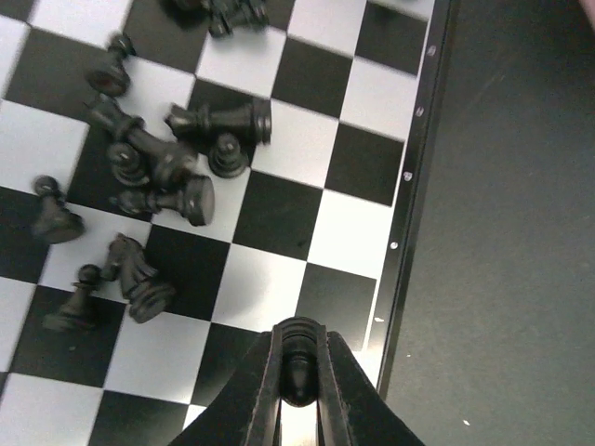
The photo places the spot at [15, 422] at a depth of 12.6cm.
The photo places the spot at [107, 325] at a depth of 13.4cm.
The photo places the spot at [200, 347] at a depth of 13.9cm.
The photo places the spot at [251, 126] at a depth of 13.5cm.
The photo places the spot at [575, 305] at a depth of 18.9cm.
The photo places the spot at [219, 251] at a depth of 14.4cm.
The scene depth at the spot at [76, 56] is 14.1cm.
